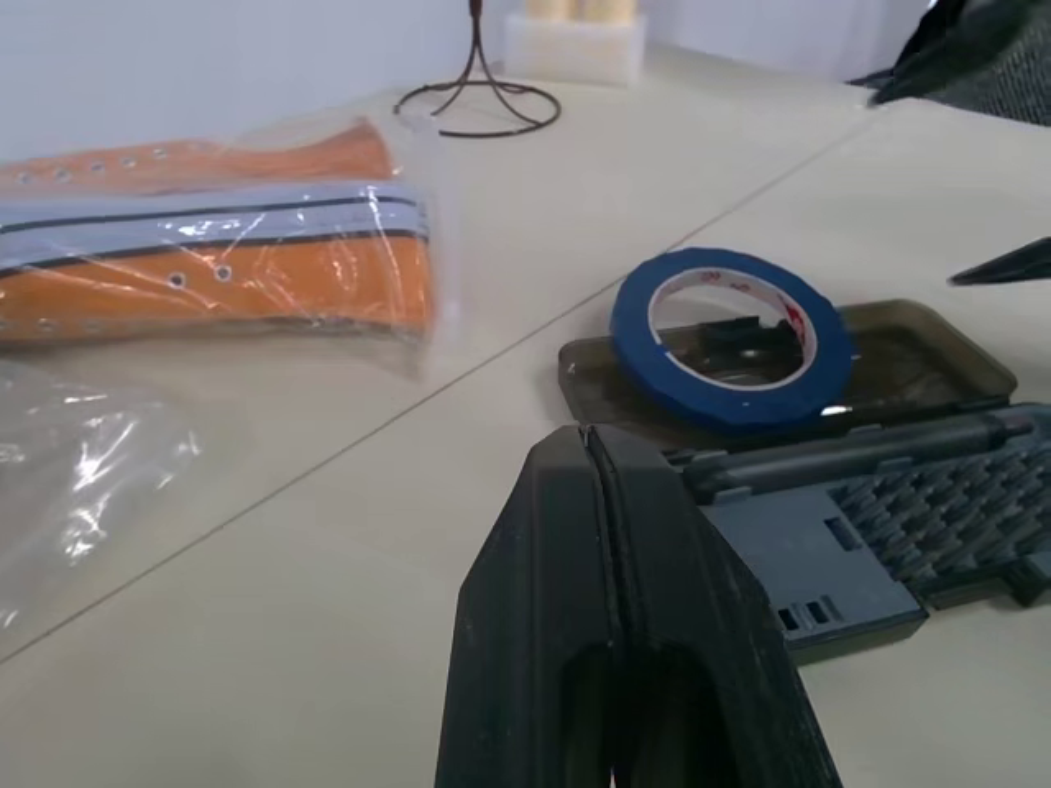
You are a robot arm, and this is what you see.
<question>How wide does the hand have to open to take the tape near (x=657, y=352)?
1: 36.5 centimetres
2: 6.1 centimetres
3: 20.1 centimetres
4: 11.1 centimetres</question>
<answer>4</answer>
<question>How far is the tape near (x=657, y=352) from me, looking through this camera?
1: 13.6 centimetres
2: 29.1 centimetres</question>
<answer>2</answer>
